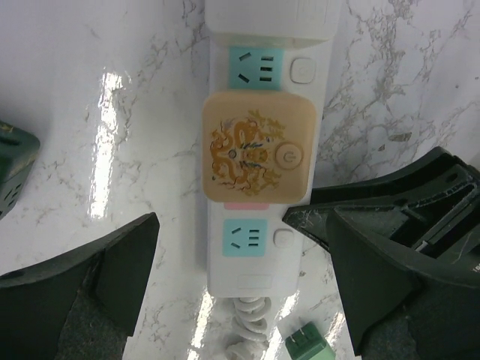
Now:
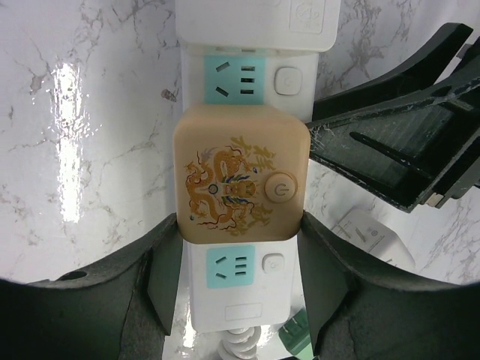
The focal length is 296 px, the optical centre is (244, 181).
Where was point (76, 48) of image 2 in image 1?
[144, 70]
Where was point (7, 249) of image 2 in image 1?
[65, 227]
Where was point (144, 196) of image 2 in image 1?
[180, 196]
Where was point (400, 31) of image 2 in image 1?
[422, 72]
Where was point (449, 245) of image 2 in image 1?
hidden
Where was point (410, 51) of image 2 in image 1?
[431, 90]
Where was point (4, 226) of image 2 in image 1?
[66, 208]
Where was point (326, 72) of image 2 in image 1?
[350, 104]
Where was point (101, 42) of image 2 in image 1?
[163, 66]
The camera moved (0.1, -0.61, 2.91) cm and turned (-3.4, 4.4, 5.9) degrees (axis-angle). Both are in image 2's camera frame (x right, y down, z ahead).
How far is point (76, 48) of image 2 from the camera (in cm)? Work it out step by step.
Same point in image 1: (144, 70)
Lens distortion: small
Corrected for the turn = (144, 70) rotated by (3.4, -4.4, -5.9) degrees = (103, 58)
Parallax in x = 103 - 76 = 27 px
Pixels from centre = 103 - 244 = -141 px
Depth = (focal length × move right - pixels from centre × move ahead) / parallax = (296 × 0.1 - (-141) × 2.91) / 27 = (29.6 - (-410.31)) / 27 = 439.91 / 27 = 16.3 cm
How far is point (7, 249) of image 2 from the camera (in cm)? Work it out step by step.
Same point in image 1: (65, 227)
Lens distortion: small
Corrected for the turn = (65, 227) rotated by (3.4, -4.4, -5.9) degrees = (39, 231)
Parallax in x = 39 - 7 = 32 px
Pixels from centre = 39 - 244 = -205 px
Depth = (focal length × move right - pixels from centre × move ahead) / parallax = (296 × 0.1 - (-205) × 2.91) / 32 = (29.6 - (-596.55)) / 32 = 626.15 / 32 = 19.6 cm
